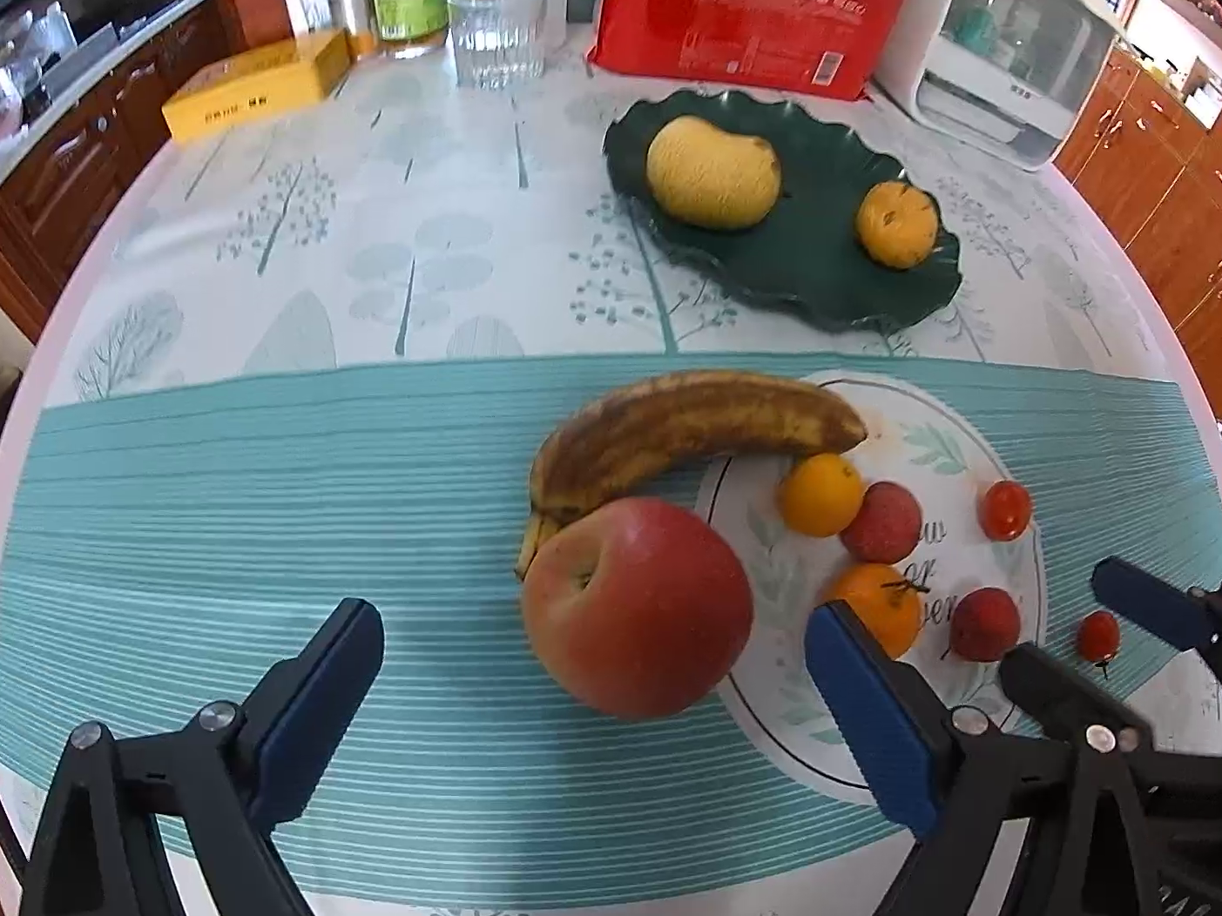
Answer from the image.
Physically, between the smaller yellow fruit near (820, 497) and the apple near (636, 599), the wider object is the apple.
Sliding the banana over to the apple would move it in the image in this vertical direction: down.
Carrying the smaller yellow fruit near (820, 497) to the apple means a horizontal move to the left in the frame.
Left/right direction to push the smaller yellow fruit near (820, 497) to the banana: left.
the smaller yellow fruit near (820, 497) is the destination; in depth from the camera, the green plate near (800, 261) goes closer
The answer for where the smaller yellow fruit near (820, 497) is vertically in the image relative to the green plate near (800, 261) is down.
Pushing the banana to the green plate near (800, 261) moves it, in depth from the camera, farther
